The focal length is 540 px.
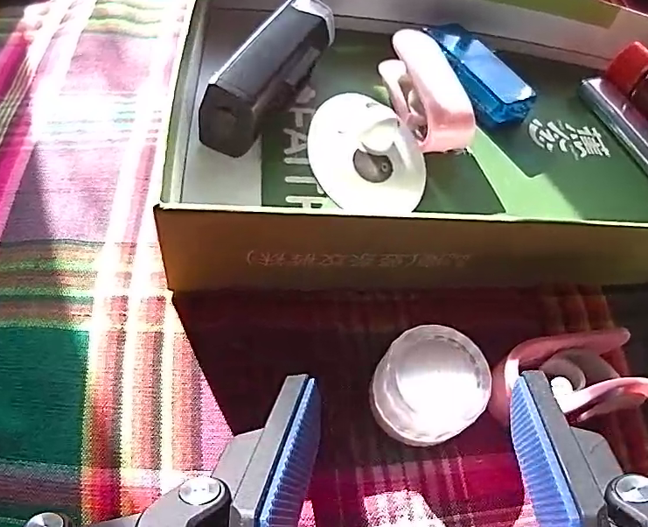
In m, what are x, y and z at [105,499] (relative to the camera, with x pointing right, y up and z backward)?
(-0.054, -0.055, -0.112)

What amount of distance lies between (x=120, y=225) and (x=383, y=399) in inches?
3.61

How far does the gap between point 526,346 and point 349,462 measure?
0.179ft

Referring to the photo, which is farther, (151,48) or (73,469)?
(151,48)

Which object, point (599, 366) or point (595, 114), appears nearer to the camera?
point (599, 366)

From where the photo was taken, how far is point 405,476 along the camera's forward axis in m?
0.126

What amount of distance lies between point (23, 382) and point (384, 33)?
19.8cm

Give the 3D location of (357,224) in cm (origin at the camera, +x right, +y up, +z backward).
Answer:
(0.8, 0.9, -12.4)

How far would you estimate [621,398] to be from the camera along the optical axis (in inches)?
5.08

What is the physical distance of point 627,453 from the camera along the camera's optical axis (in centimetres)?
13.4

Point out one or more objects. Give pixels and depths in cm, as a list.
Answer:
- small white ribbed lid (432, 397): 12.2 cm
- open green box (467, 248): 13.6 cm
- pink clip (581, 370): 13.5 cm
- blue case (480, 73): 19.5 cm
- dark block (266, 73): 15.9 cm
- lighter (642, 143): 20.1 cm

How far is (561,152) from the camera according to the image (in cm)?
20.0

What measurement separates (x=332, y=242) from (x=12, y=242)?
9.9 centimetres

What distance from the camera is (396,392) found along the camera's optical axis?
121 mm

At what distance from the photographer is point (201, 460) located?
12.1 centimetres

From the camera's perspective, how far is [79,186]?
0.159 metres

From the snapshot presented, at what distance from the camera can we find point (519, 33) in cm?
23.7

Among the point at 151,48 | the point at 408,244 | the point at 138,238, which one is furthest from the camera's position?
the point at 151,48
